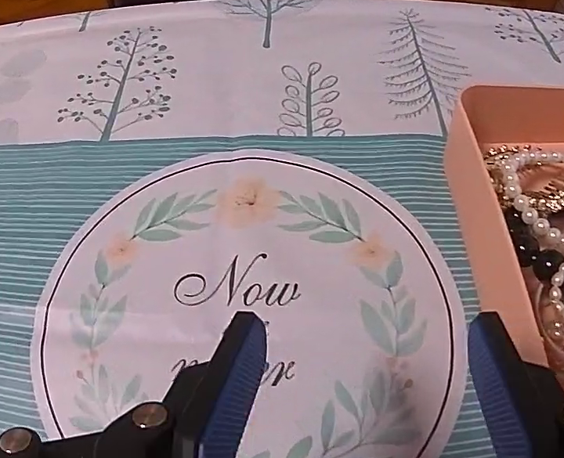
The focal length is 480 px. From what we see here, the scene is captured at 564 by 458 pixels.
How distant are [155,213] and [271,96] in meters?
0.107

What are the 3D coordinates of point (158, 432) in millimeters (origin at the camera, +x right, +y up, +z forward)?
(-22, -35, 76)

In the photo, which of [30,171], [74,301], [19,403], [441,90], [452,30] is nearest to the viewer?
[19,403]

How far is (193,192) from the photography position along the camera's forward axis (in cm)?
25.6

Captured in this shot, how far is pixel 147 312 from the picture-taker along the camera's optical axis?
0.218 m

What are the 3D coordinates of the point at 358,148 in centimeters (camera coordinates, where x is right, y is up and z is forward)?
(4.3, 4.6, 26.9)

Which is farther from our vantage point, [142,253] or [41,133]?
[41,133]

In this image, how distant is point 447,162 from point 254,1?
22.3 cm

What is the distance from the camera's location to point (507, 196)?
0.672 feet

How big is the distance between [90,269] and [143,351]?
5.5cm

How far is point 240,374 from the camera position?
10.0 cm

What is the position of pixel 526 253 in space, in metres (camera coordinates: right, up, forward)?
(0.107, -0.012, 0.193)

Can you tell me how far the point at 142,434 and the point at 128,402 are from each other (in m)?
0.134

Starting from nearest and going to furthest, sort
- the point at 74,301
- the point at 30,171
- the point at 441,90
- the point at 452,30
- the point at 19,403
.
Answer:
the point at 19,403 → the point at 74,301 → the point at 30,171 → the point at 441,90 → the point at 452,30

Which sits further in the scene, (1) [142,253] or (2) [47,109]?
(2) [47,109]

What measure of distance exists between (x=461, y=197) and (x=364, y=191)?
51mm

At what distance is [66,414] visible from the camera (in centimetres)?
19.1

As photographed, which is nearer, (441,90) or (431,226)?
(431,226)

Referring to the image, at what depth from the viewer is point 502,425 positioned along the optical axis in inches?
3.31

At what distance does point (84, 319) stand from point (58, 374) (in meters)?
0.031

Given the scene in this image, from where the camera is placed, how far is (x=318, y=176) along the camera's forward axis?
258 millimetres

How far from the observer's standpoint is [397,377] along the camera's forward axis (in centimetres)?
19.4

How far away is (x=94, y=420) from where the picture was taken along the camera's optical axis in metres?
0.190
